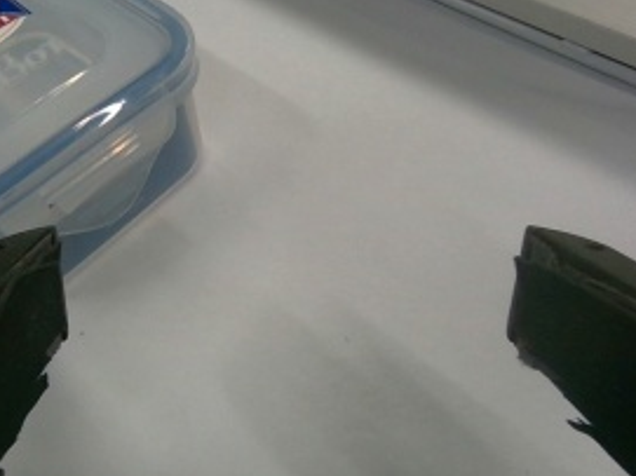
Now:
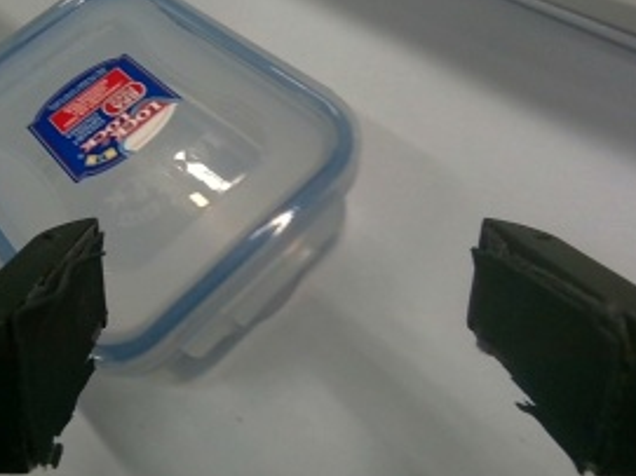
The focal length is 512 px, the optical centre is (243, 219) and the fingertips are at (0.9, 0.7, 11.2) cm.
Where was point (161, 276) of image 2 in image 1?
out of view
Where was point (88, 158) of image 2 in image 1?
out of view
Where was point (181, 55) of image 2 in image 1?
out of view
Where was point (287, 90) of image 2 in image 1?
[132, 6]
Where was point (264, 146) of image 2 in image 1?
[102, 51]
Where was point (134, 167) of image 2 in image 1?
out of view
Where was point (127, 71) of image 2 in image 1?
out of view
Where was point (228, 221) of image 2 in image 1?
[59, 113]
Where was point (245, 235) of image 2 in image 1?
[72, 123]
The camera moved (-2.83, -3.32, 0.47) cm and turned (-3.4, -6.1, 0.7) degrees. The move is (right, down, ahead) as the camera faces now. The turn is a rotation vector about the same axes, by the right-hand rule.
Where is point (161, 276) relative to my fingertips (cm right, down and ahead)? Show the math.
In image 1: out of view, so can't triangulate
Estimated depth ≈ 11.7 cm
Right of the camera = (x - centre x) × depth / focal length = (161 - 243) × 11.7 / 512 = -1.9 cm
Down from the camera = (y - centre y) × depth / focal length = (276 - 219) × 11.7 / 512 = 1.3 cm
From the fingertips = (right, down, depth) - fingertips = (-1.9, 1.3, 11.7) - (0.9, 0.7, 11.2) = (-2.8, 0.6, 0.5) cm
Is that point where the fingertips would close? maybe
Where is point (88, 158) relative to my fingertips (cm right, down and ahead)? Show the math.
In image 1: out of view, so can't triangulate
Estimated depth ≈ 13.6 cm
Right of the camera = (x - centre x) × depth / focal length = (88 - 243) × 13.6 / 512 = -4.1 cm
Down from the camera = (y - centre y) × depth / focal length = (158 - 219) × 13.6 / 512 = -1.6 cm
From the fingertips = (right, down, depth) - fingertips = (-4.1, -1.6, 13.6) - (0.9, 0.7, 11.2) = (-5.0, -2.3, 2.4) cm
Is that point where the fingertips would close? no
